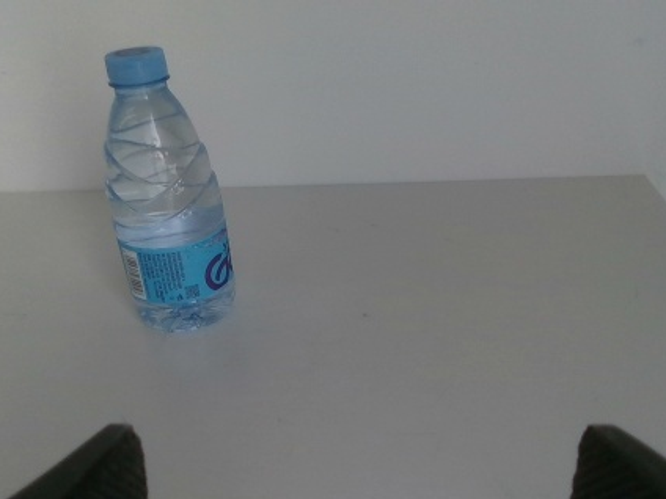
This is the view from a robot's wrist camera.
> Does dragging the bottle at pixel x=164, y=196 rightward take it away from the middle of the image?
no
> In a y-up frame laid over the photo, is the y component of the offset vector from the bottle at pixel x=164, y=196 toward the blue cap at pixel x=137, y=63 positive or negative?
positive
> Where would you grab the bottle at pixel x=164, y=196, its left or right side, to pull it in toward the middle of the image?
right
